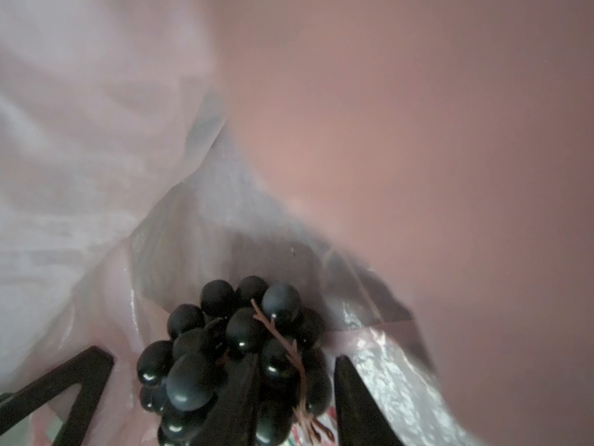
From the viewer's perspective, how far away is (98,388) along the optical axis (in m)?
0.14

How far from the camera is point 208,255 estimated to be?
180 millimetres

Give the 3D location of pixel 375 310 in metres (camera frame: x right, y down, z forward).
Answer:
(0.035, 0.037, 0.112)

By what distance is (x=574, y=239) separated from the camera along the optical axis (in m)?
0.07

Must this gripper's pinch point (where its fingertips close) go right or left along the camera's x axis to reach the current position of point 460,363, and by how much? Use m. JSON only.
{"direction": "right", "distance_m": 0.063}

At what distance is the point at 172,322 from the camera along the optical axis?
0.13 m

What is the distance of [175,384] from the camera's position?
94mm

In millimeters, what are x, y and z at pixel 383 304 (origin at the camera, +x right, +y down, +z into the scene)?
(38, 34, 109)

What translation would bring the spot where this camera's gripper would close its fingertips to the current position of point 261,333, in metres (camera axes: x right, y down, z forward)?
(-0.014, -0.005, 0.015)

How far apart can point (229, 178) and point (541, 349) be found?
0.16 m

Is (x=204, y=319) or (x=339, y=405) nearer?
(x=339, y=405)

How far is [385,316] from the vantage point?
0.11m

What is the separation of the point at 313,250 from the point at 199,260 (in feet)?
0.33

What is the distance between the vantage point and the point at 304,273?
13.3 cm

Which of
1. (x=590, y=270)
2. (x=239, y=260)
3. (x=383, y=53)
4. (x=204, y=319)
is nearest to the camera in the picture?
(x=590, y=270)

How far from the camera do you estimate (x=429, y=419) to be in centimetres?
10.2

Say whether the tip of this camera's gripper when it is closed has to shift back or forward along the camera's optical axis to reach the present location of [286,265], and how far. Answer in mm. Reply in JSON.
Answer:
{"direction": "forward", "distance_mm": 46}

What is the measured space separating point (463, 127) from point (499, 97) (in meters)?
0.01

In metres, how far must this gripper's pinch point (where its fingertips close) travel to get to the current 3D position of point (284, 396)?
0.02

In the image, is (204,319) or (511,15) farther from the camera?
(204,319)

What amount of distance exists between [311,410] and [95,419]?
122mm

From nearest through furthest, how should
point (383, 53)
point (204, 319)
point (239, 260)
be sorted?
point (383, 53) → point (204, 319) → point (239, 260)

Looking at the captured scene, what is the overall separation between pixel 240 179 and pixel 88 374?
128 mm

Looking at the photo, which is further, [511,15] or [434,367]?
[434,367]

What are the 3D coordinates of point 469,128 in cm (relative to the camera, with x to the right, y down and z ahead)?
(5.8, -3.0, 8.5)

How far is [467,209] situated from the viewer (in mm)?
87

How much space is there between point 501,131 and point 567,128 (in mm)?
15
